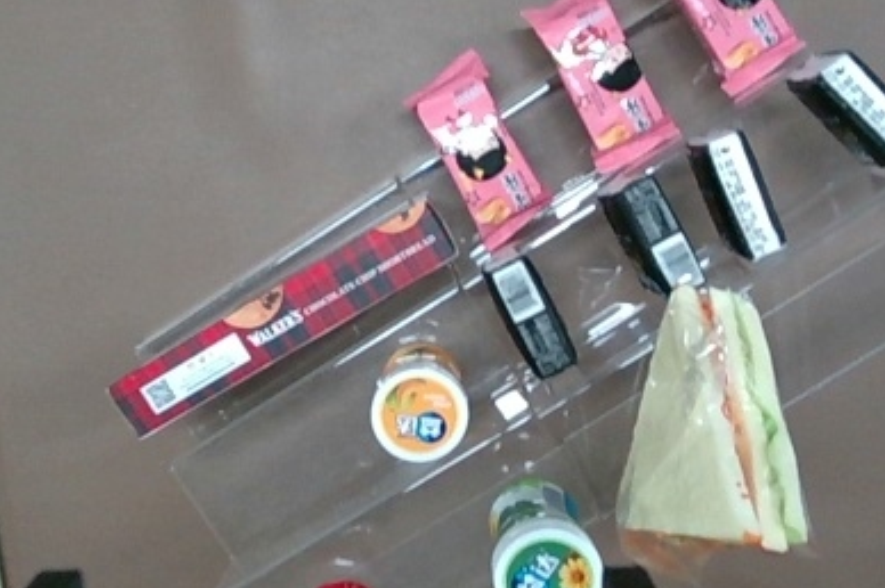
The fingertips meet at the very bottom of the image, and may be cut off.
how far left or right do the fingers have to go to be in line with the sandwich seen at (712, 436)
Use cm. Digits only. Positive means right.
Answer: 15.8
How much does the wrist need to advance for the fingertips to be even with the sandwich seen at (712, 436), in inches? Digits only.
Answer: 10.6
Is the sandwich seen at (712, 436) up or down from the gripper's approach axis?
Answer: down
